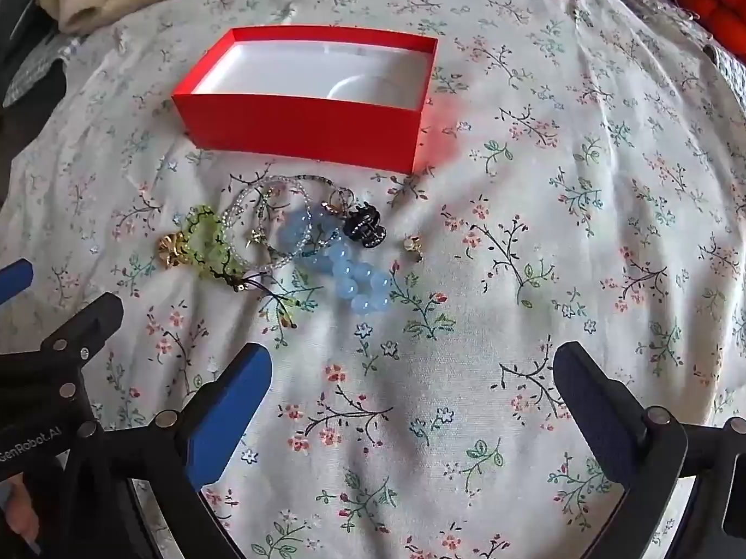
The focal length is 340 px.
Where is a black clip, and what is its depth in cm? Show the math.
Location: (365, 224)
Opposite edges: (351, 212), (381, 242)
Apparent size = sqrt((381 - 351)^2 + (242 - 212)^2) = 42 px
True size: about 2.6 cm
Distance = focal length * true size / apparent size = 340 * 2.6 / 42 = 21.0 cm
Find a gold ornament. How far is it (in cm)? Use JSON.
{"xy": [174, 249], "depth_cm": 18.1}
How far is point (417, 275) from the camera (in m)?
0.196
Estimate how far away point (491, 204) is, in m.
0.214
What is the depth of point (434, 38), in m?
0.214
